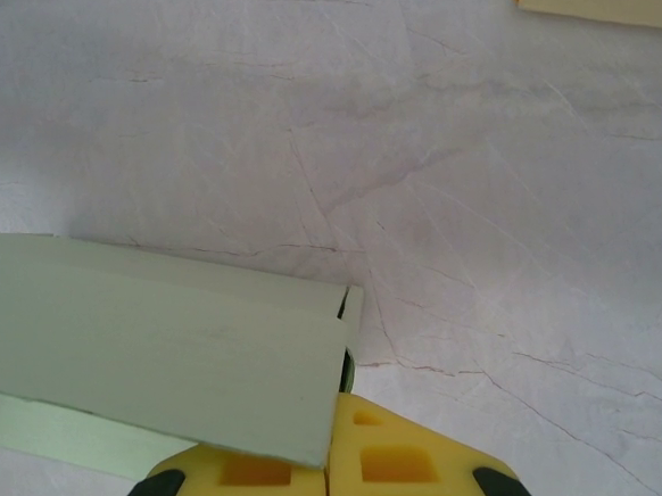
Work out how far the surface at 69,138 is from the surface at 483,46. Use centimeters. Somewhere around 20.1 centimeters.
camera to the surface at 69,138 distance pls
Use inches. Depth: 8.7 inches.
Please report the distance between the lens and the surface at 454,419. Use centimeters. The surface at 454,419 sits about 19.2 centimeters away.
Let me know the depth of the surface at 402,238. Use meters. Estimated at 0.196 meters.
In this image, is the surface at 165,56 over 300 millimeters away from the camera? No
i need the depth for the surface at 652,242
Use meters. The depth is 0.182 meters.
